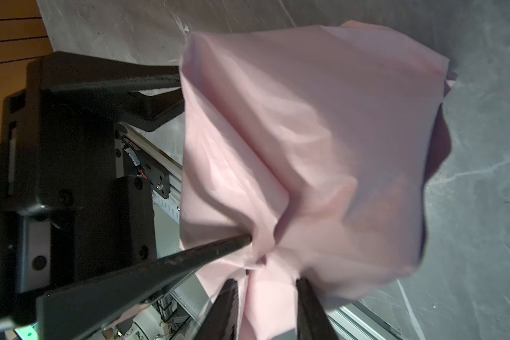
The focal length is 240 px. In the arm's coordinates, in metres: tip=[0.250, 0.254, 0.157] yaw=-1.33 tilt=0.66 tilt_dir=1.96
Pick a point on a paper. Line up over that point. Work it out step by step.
Paper: pixel (320, 115)
Going straight down, the gripper lands at: (273, 277)
Gap right in the image ≈ 0.010 m
Gap up in the image ≈ 0.069 m
Image right, in the arm's axes = (cos(yaw), sin(yaw)) = (cos(-1.33), sin(-1.33)) = (0.238, -0.971)
Image up, in the arm's axes = (-sin(yaw), cos(yaw)) = (0.971, 0.238)
Move = gap right × image right + gap up × image up = 0.010 × (0.238, -0.971) + 0.069 × (0.971, 0.238) = (0.069, 0.007) m
New position = tip + move = (0.250, 0.254) + (0.069, 0.007) = (0.319, 0.261) m
Length of the move = √(0.069² + 0.007²) = 0.069 m
Already lined up (within 0.02 m)? 0.069 ≥ 0.02, so no
